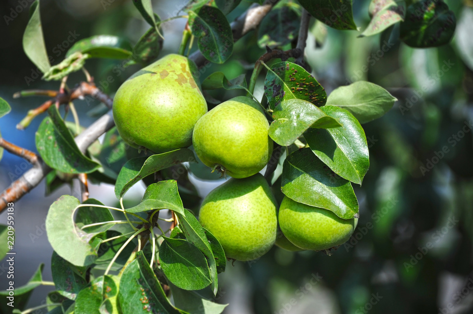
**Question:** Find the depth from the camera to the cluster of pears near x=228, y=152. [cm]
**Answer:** 34

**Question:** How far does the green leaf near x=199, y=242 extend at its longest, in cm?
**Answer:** 6

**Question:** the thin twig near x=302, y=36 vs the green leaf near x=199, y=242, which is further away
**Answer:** thin twig

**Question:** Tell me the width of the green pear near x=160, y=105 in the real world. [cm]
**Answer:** 6

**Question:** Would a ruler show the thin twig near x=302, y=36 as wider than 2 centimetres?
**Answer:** no

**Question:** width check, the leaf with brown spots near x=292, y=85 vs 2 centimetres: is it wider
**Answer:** yes

